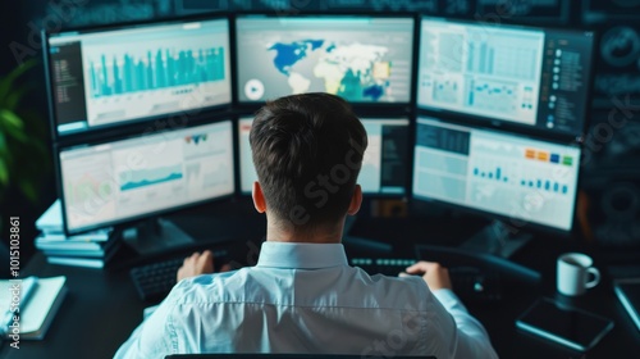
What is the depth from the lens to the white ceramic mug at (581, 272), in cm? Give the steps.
Edge pixels: (556, 274), (600, 274)
Actual span across the line of sight ≈ 11.9 cm
Span in pixels = 600 − 556 = 44 px
Focal length ≈ 830 px
Depth = focal length × actual span / span in pixels = 830 × 11.9 / 44 = 224.5 cm
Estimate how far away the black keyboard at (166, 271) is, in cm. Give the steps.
Edge pixels: (132, 282), (228, 260)
Actual span across the line of sight ≈ 26.9 cm
Span in pixels = √((228 − 132)² + (282 − 260)²) = 98 px
Depth = focal length × actual span / span in pixels = 830 × 26.9 / 98 = 227.8 cm
